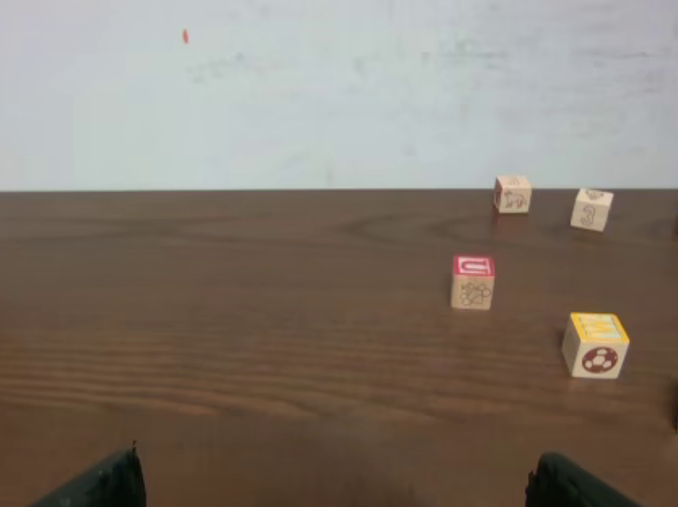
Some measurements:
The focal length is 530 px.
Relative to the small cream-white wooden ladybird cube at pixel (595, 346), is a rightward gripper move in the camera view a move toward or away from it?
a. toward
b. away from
a.
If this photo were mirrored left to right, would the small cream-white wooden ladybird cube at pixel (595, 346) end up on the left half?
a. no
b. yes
b.
